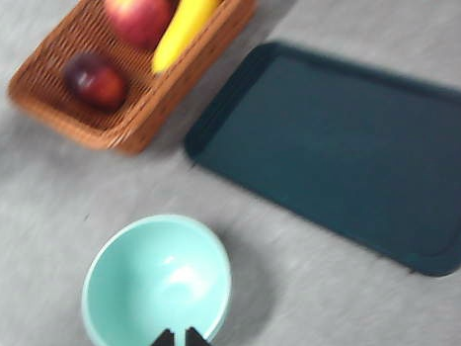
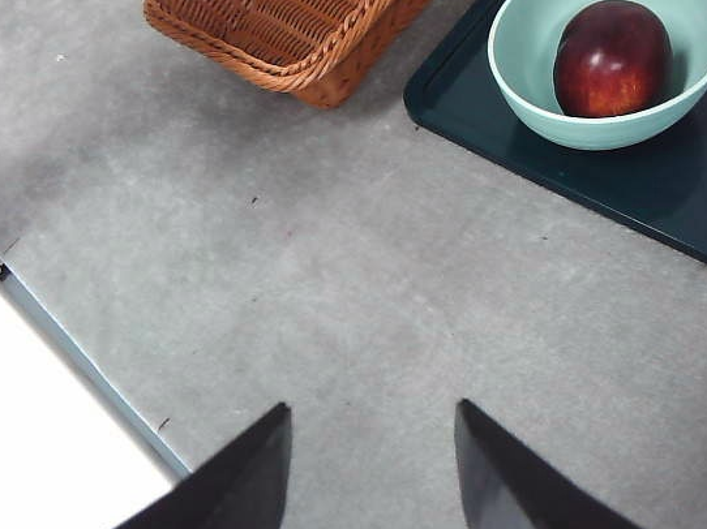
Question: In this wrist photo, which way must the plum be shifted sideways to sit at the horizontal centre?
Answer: Left.

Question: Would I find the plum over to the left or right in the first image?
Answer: Left.

